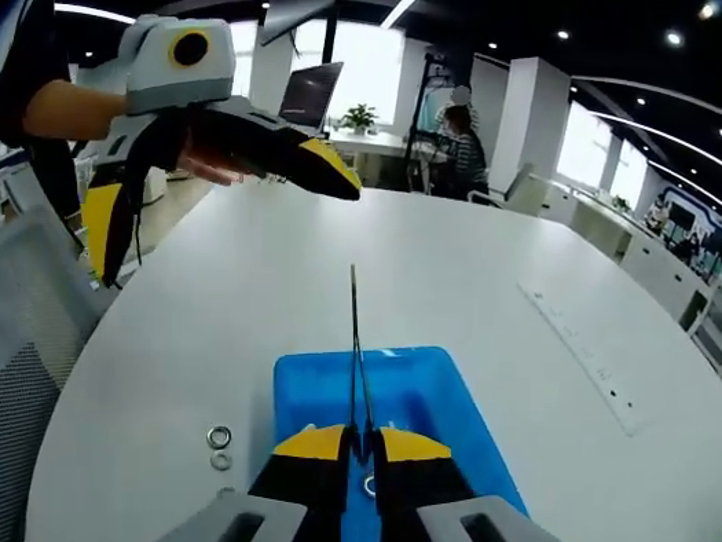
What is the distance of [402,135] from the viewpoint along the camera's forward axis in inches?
160.40

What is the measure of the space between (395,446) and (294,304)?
0.776ft

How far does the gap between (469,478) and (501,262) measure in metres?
0.42

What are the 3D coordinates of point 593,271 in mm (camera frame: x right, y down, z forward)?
(583, -14, 560)

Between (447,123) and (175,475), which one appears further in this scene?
(447,123)

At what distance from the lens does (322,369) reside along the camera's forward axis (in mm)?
183

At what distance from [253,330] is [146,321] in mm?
126

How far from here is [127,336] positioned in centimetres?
22.1

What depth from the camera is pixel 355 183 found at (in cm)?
16.9

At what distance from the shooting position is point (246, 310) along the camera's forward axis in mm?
288

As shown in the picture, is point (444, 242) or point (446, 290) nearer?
point (446, 290)

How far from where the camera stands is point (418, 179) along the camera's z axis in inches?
93.59

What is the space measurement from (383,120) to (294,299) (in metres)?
4.33

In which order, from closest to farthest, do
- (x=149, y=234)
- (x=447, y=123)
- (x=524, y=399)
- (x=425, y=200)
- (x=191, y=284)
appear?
(x=524, y=399)
(x=191, y=284)
(x=425, y=200)
(x=447, y=123)
(x=149, y=234)

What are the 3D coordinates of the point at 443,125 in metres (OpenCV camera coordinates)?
(0.548, -0.992, 1.738)

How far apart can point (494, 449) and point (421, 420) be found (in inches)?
2.93

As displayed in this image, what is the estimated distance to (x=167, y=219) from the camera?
234.1 cm

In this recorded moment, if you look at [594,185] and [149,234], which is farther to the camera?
[594,185]

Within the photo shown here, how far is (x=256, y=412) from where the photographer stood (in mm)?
189

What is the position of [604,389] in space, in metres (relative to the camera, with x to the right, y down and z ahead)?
(0.293, 0.134, 0.234)

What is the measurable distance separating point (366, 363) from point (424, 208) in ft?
1.84

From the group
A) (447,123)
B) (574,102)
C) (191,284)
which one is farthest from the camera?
(574,102)

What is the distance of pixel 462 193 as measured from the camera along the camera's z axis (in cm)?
206.1
